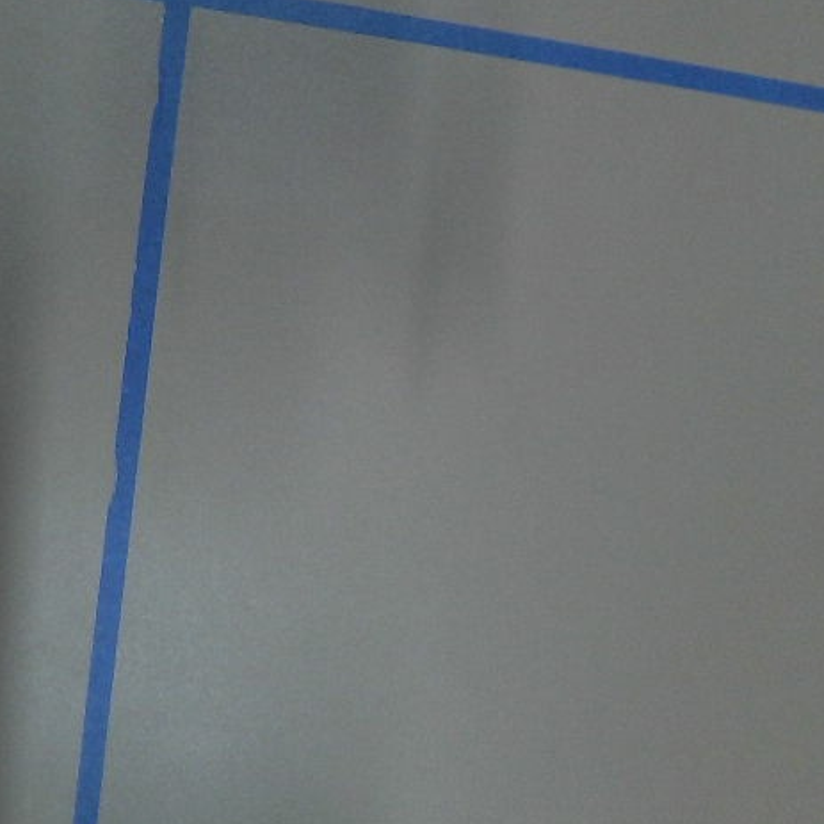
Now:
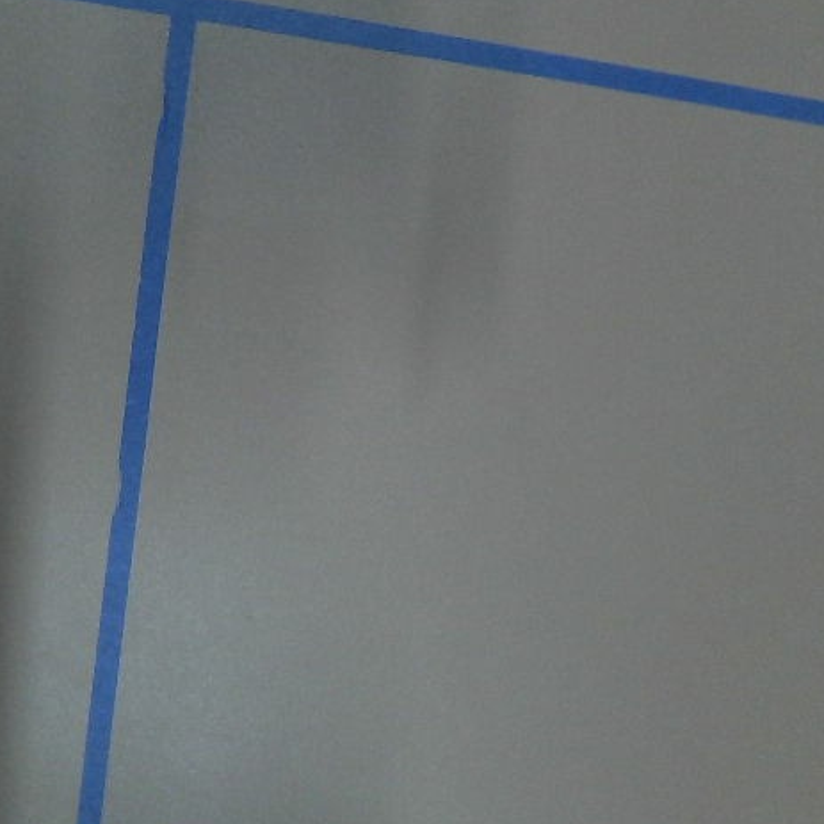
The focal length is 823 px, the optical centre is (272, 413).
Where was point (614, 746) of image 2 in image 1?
[611, 734]
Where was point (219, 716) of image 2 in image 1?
[216, 705]
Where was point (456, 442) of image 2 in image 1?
[453, 431]
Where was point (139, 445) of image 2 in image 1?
[135, 435]
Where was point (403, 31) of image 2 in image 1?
[399, 17]
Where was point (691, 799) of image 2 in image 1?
[688, 788]
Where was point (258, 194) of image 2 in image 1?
[254, 182]
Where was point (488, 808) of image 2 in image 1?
[485, 797]
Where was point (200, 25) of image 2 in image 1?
[194, 11]
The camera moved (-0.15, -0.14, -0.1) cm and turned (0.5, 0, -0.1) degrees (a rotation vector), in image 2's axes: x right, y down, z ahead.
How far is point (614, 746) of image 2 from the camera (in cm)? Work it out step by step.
Match in image 1: (611, 734)
Lens distortion: small
Without the rotation = (611, 734) rotated by (-0.5, 0, 0.1) degrees = (612, 743)
Shift in y = 743 − 746 = -3 px, too small to triangulate
Estimated depth ≈ 36.9 cm
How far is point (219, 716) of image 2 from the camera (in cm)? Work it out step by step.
Match in image 1: (216, 705)
Lens distortion: small
Without the rotation = (216, 705) rotated by (-0.5, 0, 0.1) degrees = (215, 713)
Shift in x = 215 − 219 = -4 px, too small to triangulate
Estimated depth ≈ 35.1 cm
